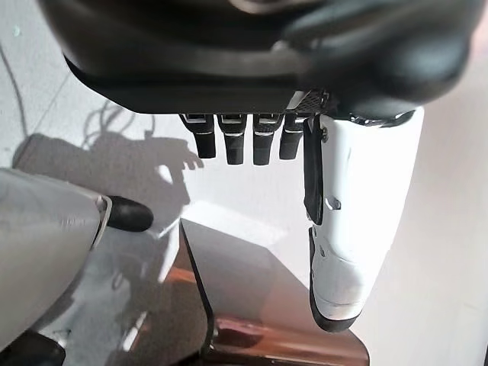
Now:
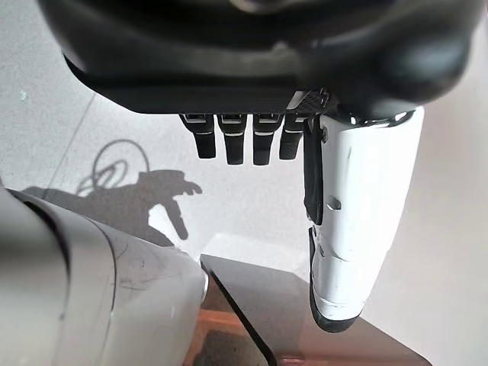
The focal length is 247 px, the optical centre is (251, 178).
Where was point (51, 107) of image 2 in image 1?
[44, 48]
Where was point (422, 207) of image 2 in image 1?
[410, 206]
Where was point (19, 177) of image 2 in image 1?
[7, 116]
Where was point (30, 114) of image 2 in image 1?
[23, 52]
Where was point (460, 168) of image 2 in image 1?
[459, 174]
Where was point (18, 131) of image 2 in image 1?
[9, 68]
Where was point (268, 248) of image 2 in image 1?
[247, 221]
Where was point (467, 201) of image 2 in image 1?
[457, 208]
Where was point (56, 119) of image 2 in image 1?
[49, 61]
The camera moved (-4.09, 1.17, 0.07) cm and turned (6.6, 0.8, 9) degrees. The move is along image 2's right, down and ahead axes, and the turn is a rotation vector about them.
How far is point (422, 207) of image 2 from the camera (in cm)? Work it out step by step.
In image 1: (410, 206)
Lens distortion: small
Corrected for the turn = (410, 206) rotated by (-6.6, -0.8, -9) degrees = (412, 209)
Parallax in x = 412 − 422 = -10 px
Pixels from centre = 412 − 251 = 161 px
Depth = (focal length × move right − pixels from centre × move ahead) ÷ parallax = (247 × (-4.09) − 161 × 0.07) ÷ (-10) = (-1010.23 − 11.27) ÷ (-10) = -1021.5 ÷ (-10) = 102.2 cm
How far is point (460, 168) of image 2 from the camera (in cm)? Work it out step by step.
In image 1: (459, 174)
Lens distortion: small
Corrected for the turn = (459, 174) rotated by (-6.6, -0.8, -9) degrees = (452, 170)
Parallax in x = 452 − 460 = -8 px, too small to triangulate
Depth ≈ 114.4 cm
